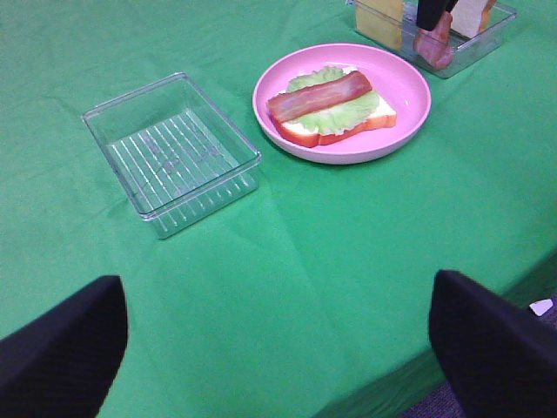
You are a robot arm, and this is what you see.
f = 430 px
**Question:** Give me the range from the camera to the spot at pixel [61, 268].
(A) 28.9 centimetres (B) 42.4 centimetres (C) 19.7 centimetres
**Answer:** (B) 42.4 centimetres

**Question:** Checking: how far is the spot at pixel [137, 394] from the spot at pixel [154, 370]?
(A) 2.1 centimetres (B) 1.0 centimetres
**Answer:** (A) 2.1 centimetres

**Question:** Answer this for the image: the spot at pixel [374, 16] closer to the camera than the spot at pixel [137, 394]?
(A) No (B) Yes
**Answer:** (A) No

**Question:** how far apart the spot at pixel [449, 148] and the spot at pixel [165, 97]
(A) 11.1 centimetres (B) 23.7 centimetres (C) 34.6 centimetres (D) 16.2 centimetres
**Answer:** (C) 34.6 centimetres

